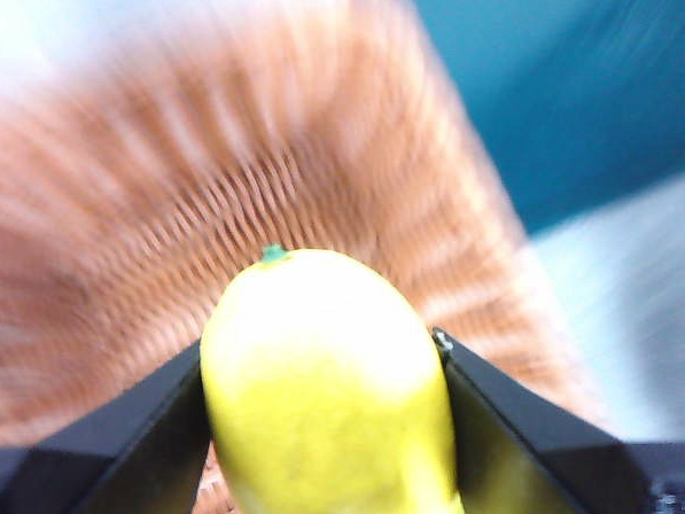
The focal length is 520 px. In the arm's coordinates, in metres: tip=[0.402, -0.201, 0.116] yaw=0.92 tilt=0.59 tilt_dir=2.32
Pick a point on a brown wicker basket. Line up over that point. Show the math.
Brown wicker basket: at (117, 189)
Going straight down, the gripper lands at: (326, 347)
Error right in the image ≈ -0.081 m
Error up in the image ≈ 0.070 m
Image right, in the arm's axes = (cos(yaw), sin(yaw)) = (cos(0.92), sin(0.92)) = (0.606, 0.796)
Image up, in the arm's axes = (-sin(yaw), cos(yaw)) = (-0.796, 0.606)
Move = error right × image right + error up × image up = -0.081 × (0.606, 0.796) + 0.070 × (-0.796, 0.606) = (-0.105, -0.022) m
Target = tip + move = (0.402, -0.201) + (-0.105, -0.022) = (0.297, -0.223) m
Distance to move = √((-0.105)² + (-0.022)²) = 0.107 m
Already lined up (within 0.02 m)? 0.107 ≥ 0.02, so no
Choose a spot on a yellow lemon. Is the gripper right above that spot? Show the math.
Yellow lemon: at (324, 381)
Going straight down, the gripper lands at: (326, 347)
Error right in the image ≈ -0.005 m
Error up in the image ≈ -0.007 m
Image right, in the arm's axes = (cos(yaw), sin(yaw)) = (cos(0.92), sin(0.92)) = (0.606, 0.796)
Image up, in the arm's axes = (-sin(yaw), cos(yaw)) = (-0.796, 0.606)
Move = error right × image right + error up × image up = -0.005 × (0.606, 0.796) + (-0.007) × (-0.796, 0.606) = (0.003, -0.008) m
Target = tip + move = (0.402, -0.201) + (0.003, -0.008) = (0.405, -0.209) m
Distance to move = √(0.003² + (-0.008)²) = 0.009 m
Lined up (within 0.02 m)? 0.009 < 0.02, so yes
